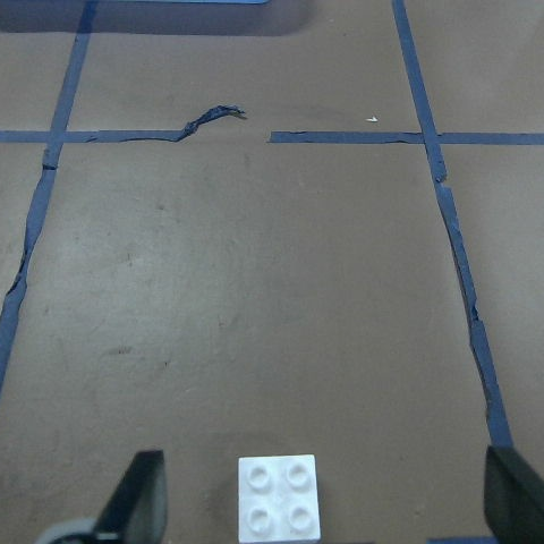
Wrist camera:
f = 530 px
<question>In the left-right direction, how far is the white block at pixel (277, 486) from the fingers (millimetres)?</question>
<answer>left by 14 mm</answer>
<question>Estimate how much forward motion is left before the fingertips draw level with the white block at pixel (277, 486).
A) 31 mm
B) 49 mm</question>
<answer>B) 49 mm</answer>
